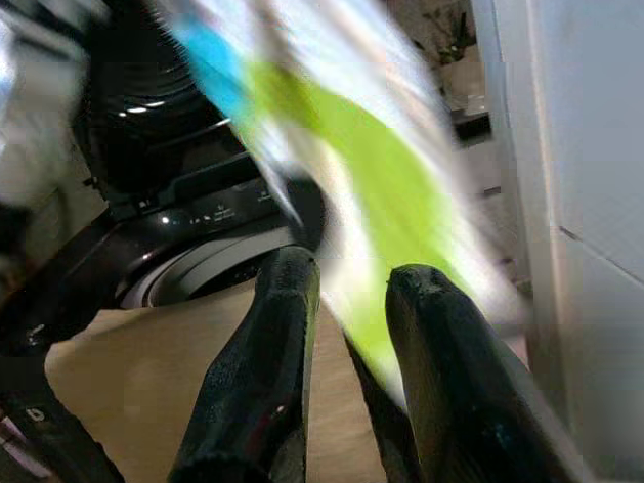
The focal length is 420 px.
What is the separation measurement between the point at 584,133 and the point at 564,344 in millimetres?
215

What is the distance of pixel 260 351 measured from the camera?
6.4 cm

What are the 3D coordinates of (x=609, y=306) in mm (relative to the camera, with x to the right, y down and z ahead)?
(197, 45, 287)

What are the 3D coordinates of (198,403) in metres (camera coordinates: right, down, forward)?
(-0.018, 0.024, 0.061)

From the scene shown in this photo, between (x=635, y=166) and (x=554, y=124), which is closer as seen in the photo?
(x=635, y=166)

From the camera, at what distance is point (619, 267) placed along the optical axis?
260 mm

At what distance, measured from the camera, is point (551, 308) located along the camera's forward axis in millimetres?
368

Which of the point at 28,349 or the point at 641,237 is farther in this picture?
the point at 28,349

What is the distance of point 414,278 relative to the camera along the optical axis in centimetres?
8.8

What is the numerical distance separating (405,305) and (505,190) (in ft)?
0.98

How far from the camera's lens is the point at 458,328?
6.9cm

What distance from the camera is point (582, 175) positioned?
269 mm

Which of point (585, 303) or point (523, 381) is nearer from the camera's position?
point (523, 381)

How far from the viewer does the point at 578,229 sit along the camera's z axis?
0.29 meters

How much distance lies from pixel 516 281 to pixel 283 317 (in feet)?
1.19

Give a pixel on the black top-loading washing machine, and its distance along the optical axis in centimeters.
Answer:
(197, 272), 86.1 centimeters

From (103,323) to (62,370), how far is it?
0.07 meters

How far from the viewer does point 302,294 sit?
78 millimetres
